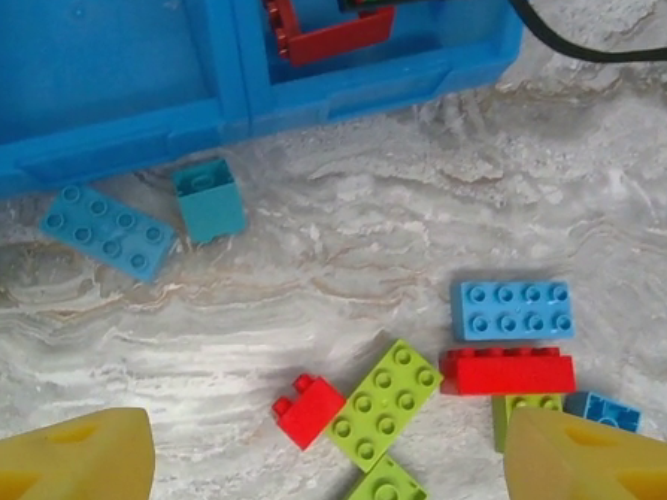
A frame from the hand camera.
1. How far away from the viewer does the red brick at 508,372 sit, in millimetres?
Looks like 301 mm.
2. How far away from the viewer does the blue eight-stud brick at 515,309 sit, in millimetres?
Looks like 322 mm.
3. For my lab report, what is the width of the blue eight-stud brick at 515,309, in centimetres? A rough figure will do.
3 cm or so.
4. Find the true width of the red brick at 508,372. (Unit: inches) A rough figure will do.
It's about 1 in across.
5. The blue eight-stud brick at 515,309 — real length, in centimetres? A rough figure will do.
Somewhere around 7 cm.
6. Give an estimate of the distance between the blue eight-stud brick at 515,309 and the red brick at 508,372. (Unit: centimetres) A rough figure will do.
4 cm
